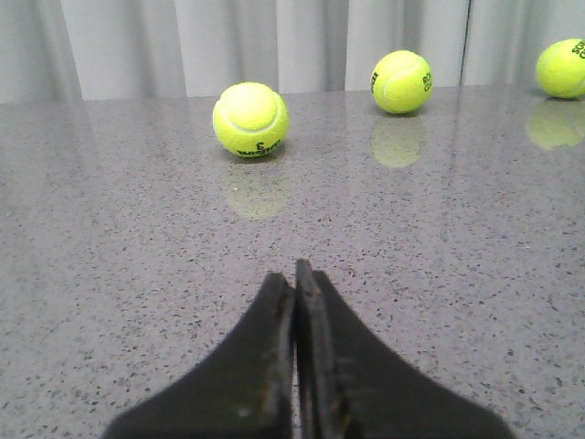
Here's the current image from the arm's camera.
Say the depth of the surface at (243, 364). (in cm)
7.4

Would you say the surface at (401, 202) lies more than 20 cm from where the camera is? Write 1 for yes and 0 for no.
1

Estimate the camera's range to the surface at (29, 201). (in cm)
35.5

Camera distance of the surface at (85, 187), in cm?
37.6

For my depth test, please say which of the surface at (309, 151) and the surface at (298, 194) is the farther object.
surface at (309, 151)

